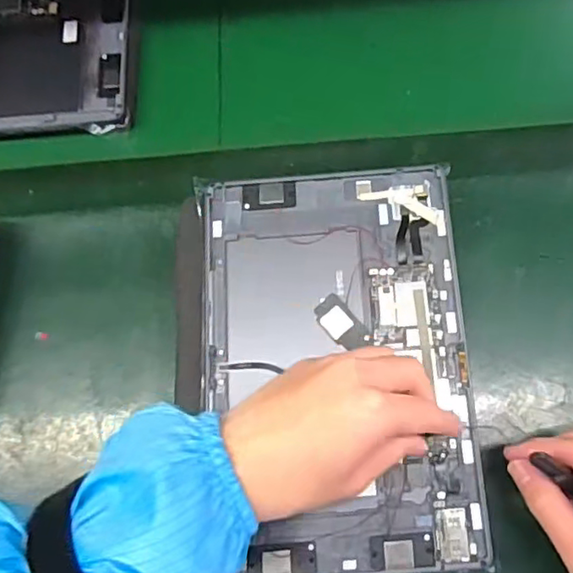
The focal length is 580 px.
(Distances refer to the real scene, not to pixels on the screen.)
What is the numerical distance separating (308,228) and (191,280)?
3.36 inches

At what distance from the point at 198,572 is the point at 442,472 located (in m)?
0.16

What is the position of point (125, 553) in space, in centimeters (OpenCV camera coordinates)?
(-6.3, 10.8, 25.2)

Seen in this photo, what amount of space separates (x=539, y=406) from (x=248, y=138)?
299 mm

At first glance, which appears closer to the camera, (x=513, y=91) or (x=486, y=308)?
(x=486, y=308)

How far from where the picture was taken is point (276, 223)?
1.325 ft

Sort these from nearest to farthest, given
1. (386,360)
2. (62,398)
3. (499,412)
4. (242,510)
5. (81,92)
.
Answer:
1. (242,510)
2. (386,360)
3. (499,412)
4. (62,398)
5. (81,92)

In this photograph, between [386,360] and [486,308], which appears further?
[486,308]

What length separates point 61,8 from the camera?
50.8cm

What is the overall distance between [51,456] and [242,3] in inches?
24.78

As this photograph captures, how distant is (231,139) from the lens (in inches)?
18.48

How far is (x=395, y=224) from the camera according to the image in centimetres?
39.0

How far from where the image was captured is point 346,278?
387mm

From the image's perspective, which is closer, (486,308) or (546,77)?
(486,308)

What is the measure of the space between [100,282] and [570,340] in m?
0.33

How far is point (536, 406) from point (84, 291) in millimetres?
321

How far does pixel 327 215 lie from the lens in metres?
0.40

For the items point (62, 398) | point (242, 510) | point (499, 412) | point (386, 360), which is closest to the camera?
point (242, 510)

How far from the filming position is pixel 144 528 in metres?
0.25

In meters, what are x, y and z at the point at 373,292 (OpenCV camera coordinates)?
(0.060, 0.004, 0.381)

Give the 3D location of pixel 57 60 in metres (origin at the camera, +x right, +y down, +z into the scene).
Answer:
(-0.180, -0.184, 0.489)

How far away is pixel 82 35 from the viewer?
49.6 centimetres

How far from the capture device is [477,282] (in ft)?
1.31
